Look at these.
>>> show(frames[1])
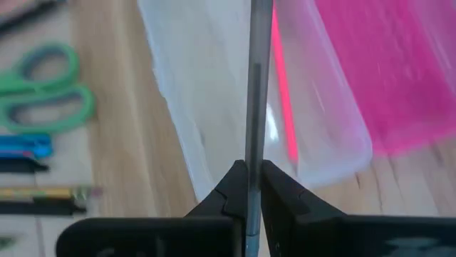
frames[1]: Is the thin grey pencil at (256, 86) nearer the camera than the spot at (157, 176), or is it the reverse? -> thin grey pencil at (256, 86)
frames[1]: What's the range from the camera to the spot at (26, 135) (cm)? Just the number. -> 18.2
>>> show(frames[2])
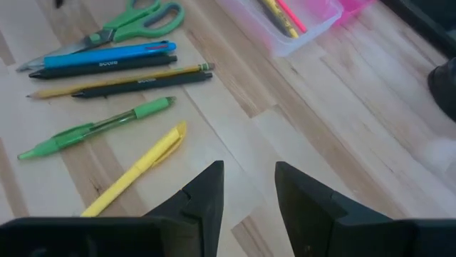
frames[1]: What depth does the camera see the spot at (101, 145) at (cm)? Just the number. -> 19.1
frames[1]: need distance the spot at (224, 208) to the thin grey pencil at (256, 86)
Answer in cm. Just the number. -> 5.5
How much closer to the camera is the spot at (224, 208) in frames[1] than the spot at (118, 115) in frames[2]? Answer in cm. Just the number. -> 16.1
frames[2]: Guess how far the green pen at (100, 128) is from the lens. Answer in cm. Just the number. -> 21.6
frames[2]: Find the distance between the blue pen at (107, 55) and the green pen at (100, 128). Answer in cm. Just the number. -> 8.5
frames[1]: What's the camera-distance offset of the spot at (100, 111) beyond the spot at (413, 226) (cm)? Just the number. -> 16.0
